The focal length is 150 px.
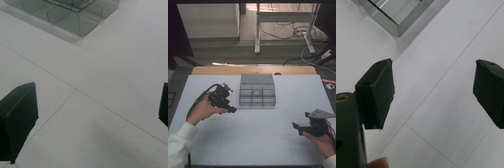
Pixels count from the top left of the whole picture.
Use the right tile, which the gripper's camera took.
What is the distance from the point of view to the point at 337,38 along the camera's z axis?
0.608ft

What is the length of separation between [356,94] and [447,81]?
13.4cm

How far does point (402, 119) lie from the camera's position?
18.5 cm

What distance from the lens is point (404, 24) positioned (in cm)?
15.9

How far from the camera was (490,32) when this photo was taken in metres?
0.21

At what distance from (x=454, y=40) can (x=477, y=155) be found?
0.15 meters

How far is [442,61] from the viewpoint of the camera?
0.20 metres

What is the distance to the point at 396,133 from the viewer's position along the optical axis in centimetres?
18.3

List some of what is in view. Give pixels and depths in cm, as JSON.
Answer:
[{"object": "box", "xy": [396, 13], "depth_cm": 19.4}]

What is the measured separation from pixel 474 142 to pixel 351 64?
181 millimetres

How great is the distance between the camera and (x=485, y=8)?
0.21m

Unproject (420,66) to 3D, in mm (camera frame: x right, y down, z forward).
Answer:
(1, -22, 192)

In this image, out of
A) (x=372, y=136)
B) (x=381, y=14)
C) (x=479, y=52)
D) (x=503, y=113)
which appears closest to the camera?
(x=503, y=113)

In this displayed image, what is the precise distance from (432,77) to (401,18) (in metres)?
0.09

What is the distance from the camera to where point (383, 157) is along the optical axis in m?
0.18

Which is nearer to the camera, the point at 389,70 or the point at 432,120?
the point at 389,70

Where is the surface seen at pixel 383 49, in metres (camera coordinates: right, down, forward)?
(-0.044, -0.043, 0.189)

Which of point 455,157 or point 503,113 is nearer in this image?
point 503,113
